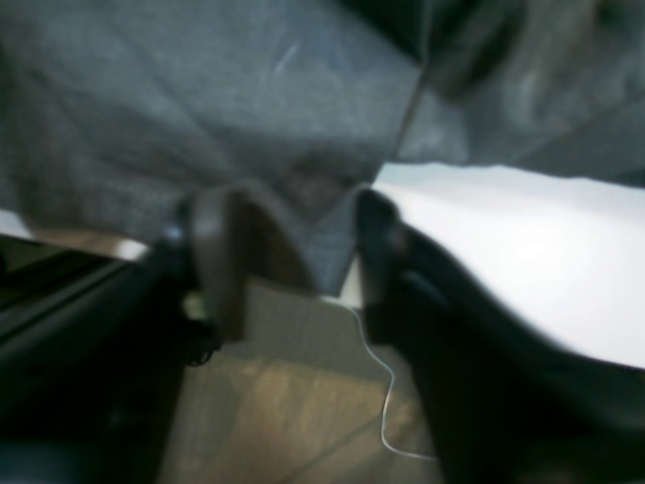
> Out of the spot at pixel column 540, row 305 and the spot at pixel column 427, row 62, which one is the farther away?
(a) the spot at pixel column 427, row 62
(b) the spot at pixel column 540, row 305
(b) the spot at pixel column 540, row 305
> What depth does the camera see the spot at pixel column 485, row 94 at?
(a) 4.5 cm
(b) 9.3 cm
(b) 9.3 cm
> Kindly provide the distance between the spot at pixel column 540, row 305 and the spot at pixel column 485, row 94.
(a) 13.2 cm
(b) 3.9 cm
(c) 24.4 cm
(d) 7.2 cm
(d) 7.2 cm
